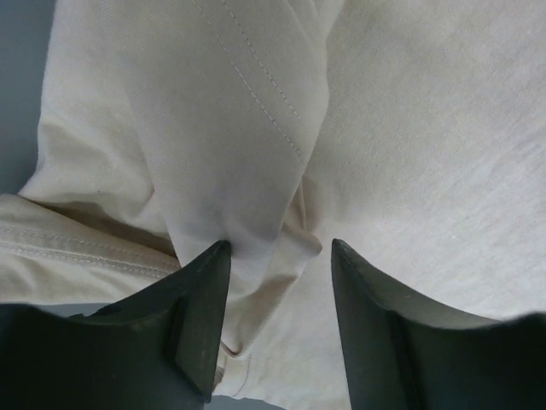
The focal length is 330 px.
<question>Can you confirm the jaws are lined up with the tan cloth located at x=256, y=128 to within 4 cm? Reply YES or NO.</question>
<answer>NO</answer>
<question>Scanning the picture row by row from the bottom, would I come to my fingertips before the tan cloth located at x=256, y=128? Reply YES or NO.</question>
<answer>YES</answer>
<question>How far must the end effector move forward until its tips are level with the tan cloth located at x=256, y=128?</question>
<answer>11 mm</answer>
